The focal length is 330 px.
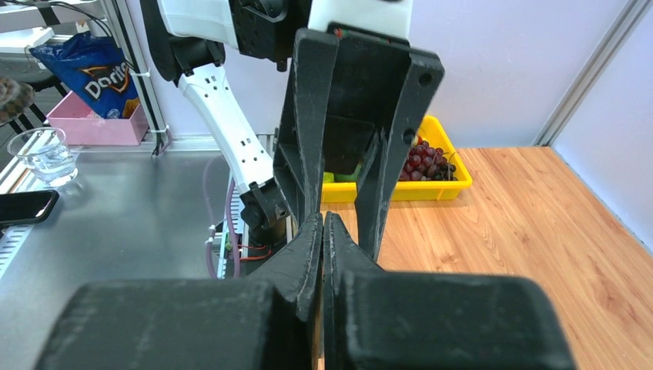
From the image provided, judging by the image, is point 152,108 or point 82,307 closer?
point 82,307

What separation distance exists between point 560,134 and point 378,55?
0.924 meters

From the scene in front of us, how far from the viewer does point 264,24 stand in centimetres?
27.7

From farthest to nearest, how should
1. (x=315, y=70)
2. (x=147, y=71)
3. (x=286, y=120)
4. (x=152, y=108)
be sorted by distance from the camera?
(x=152, y=108)
(x=147, y=71)
(x=286, y=120)
(x=315, y=70)

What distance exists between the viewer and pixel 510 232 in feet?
2.193

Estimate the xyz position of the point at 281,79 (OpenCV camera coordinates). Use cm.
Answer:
(-9.4, -23.4, 74.2)

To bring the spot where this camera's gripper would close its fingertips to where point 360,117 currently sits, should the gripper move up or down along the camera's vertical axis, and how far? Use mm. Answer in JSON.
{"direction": "up", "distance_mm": 59}

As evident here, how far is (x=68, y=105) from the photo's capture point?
30.01 inches

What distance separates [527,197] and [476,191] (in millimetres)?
118

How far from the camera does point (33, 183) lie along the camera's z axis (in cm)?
66.6

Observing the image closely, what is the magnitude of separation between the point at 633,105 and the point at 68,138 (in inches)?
48.83

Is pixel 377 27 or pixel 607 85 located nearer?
pixel 377 27

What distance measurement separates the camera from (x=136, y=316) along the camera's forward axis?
3.2 centimetres

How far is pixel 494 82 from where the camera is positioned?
79.3 cm

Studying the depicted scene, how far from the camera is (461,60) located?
74.5cm

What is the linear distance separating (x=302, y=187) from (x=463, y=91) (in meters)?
0.735

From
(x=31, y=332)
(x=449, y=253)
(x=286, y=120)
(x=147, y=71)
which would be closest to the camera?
(x=286, y=120)

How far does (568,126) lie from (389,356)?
105.3cm

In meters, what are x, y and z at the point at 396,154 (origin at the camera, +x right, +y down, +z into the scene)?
(0.042, -0.016, 0.190)

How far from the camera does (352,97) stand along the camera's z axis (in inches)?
7.85

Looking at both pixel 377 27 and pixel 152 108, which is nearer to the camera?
pixel 377 27

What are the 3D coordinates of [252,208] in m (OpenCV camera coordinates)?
(-0.107, 0.039, 0.503)

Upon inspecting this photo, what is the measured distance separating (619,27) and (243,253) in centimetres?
91.7

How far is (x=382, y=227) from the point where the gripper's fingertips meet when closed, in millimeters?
57

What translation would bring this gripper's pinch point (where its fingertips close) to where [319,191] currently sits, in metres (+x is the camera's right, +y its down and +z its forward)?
(0.004, -0.013, 0.034)

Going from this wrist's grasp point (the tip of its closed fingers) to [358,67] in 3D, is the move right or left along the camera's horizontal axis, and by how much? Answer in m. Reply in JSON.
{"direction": "right", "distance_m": 0.026}

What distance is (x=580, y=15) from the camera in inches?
27.47
